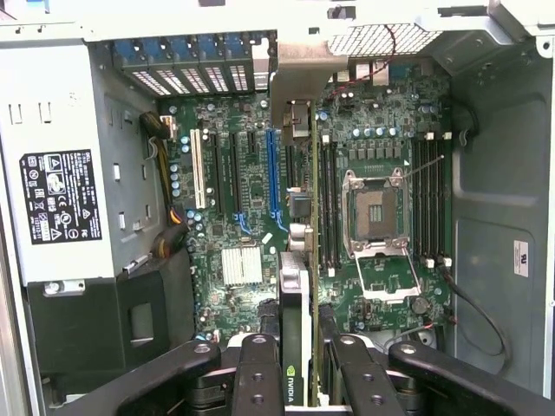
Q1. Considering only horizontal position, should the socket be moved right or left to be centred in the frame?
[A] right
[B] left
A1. [B]

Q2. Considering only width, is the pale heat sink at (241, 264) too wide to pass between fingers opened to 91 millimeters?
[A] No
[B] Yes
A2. [A]

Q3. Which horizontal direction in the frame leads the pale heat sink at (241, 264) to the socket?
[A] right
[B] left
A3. [A]

